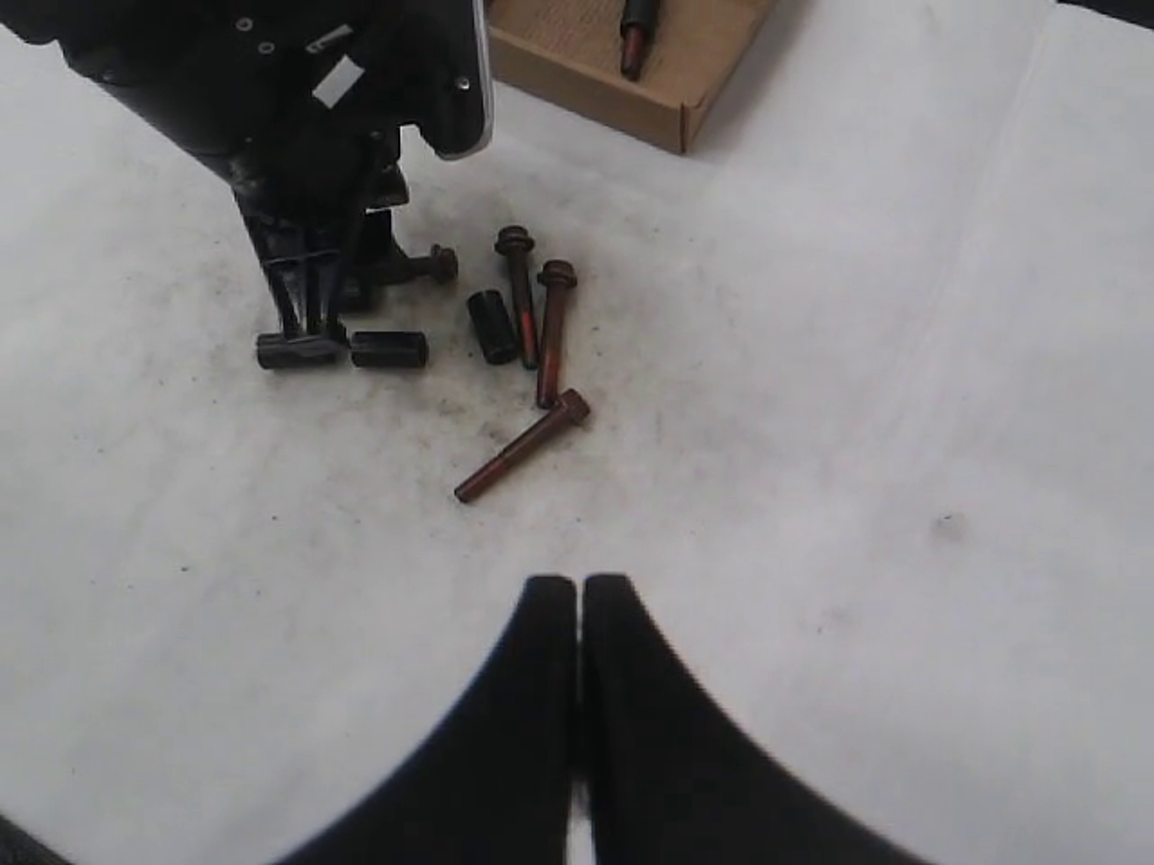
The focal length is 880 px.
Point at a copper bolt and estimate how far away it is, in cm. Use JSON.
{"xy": [570, 409], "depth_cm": 41.1}
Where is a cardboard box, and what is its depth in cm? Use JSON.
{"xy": [707, 31], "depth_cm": 49.3}
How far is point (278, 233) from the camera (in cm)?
35.1
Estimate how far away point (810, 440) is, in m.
0.409
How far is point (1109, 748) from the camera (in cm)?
35.3
